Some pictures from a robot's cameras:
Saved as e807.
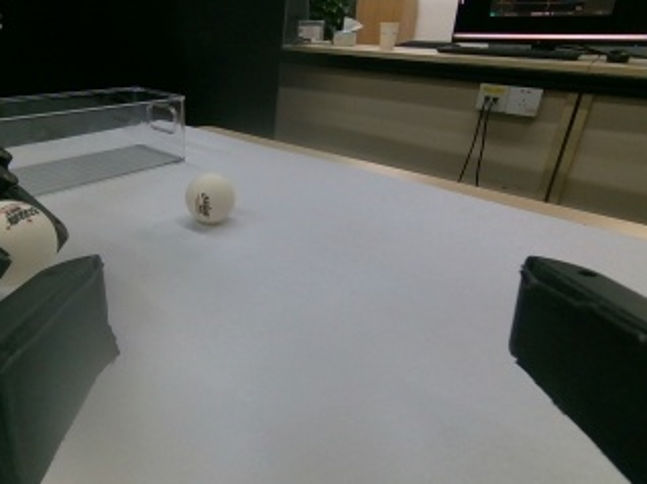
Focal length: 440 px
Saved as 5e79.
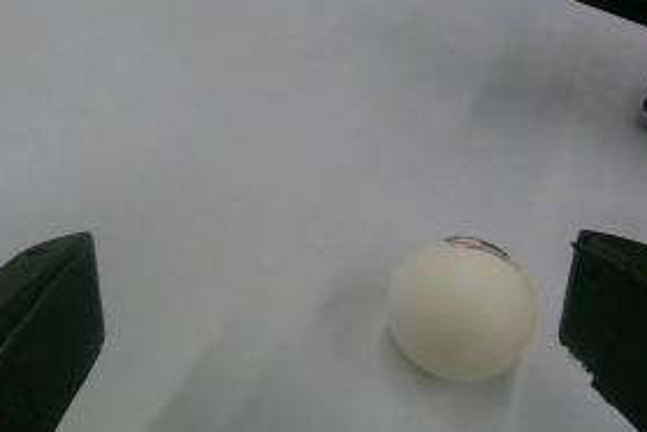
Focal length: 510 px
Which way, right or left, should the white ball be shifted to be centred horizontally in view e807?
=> right
